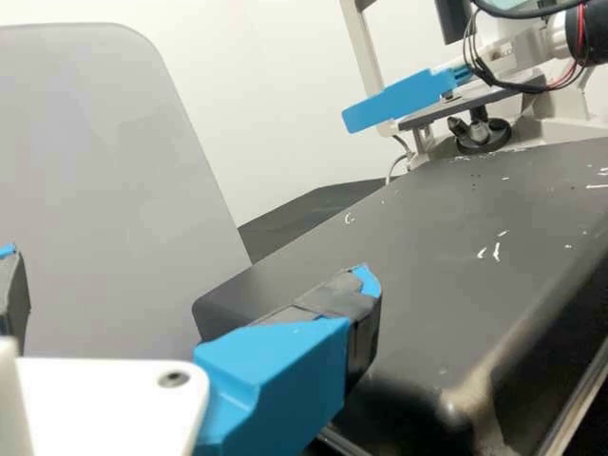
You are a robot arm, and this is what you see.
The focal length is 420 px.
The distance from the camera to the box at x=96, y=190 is 31 cm.
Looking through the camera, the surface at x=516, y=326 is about 17 cm away.
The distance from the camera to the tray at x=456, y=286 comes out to 21 cm.
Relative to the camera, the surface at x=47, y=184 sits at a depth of 29 cm.
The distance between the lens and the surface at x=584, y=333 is 18 cm.
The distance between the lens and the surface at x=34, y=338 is 28 cm.
